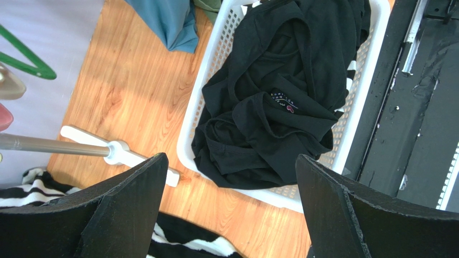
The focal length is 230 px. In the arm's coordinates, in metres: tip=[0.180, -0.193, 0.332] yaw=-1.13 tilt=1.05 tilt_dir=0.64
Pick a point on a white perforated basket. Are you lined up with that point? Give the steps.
White perforated basket: at (372, 48)
Where the gripper would land if lowered straight down: (276, 162)
Offset right in the image: about 0.138 m
Offset up in the image: about 0.167 m
Image right, in the arm's axes = (cos(yaw), sin(yaw)) = (cos(-1.13), sin(-1.13)) = (0.427, -0.904)
Image up, in the arm's axes = (-sin(yaw), cos(yaw)) = (0.904, 0.427)
Move = offset right * image right + offset up * image up = 0.138 * (0.427, -0.904) + 0.167 * (0.904, 0.427) = (0.210, -0.053) m
New position = tip + move = (0.180, -0.193) + (0.210, -0.053) = (0.390, -0.246) m
Distance to move = sqrt(0.210^2 + (-0.053)^2) = 0.217 m
Lined up (within 0.02 m)? 0.217 >= 0.02, so no
